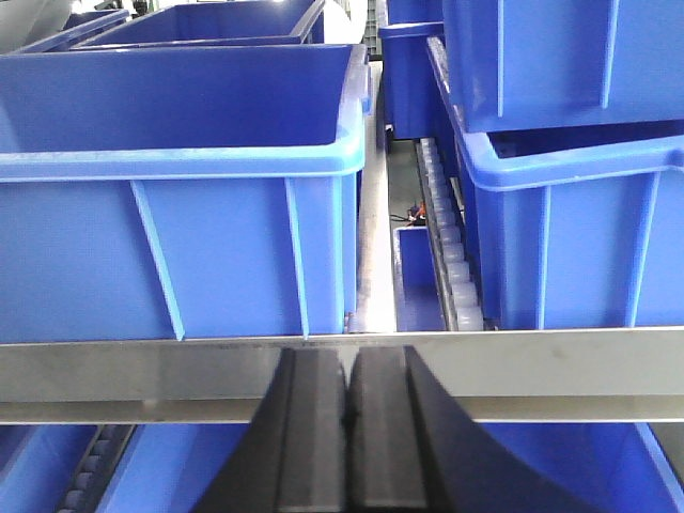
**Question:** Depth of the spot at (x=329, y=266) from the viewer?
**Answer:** 38.9cm, roughly.

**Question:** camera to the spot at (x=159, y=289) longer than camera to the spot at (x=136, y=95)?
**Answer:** No.

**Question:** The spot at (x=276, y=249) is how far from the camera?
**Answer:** Approximately 38.0cm.

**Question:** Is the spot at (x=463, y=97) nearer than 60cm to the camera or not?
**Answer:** Yes.

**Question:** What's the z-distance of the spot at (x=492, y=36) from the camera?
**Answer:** 35.9cm from the camera.

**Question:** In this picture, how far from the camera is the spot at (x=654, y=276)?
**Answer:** Depth: 39.0cm.

